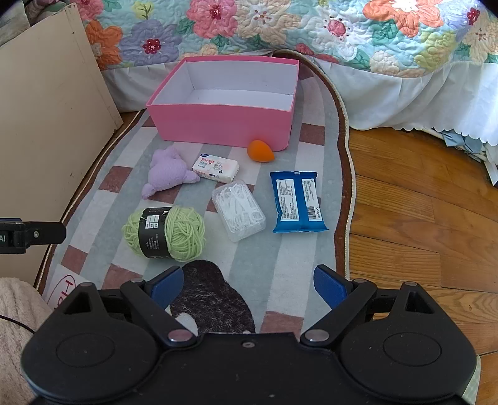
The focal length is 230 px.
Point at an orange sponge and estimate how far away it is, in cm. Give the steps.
Position in the image: (260, 151)
Endpoints: (246, 151), (272, 151)
Size in pixels = 272 - 246 = 26 px
Physical size ~ 4.8 cm
Distance from the camera = focal length * physical size / size in pixels = 230 * 4.8 / 26 = 42.5 cm
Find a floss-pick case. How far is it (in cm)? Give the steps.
Position in the image: (239, 209)
Endpoints: (221, 217), (256, 201)
Size in pixels = sqrt((256 - 221)**2 + (217 - 201)**2) = 38 px
Physical size ~ 6.0 cm
Distance from the camera = focal length * physical size / size in pixels = 230 * 6.0 / 38 = 36.3 cm
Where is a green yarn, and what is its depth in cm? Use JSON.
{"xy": [164, 233], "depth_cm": 29.0}
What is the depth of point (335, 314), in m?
0.065
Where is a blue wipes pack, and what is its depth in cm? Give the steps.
Position in the image: (298, 201)
Endpoints: (275, 202), (319, 200)
Size in pixels = sqrt((319 - 275)**2 + (202 - 200)**2) = 44 px
Physical size ~ 7.2 cm
Distance from the camera = focal length * physical size / size in pixels = 230 * 7.2 / 44 = 37.6 cm
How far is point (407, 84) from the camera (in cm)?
34.6
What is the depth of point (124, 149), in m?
0.479
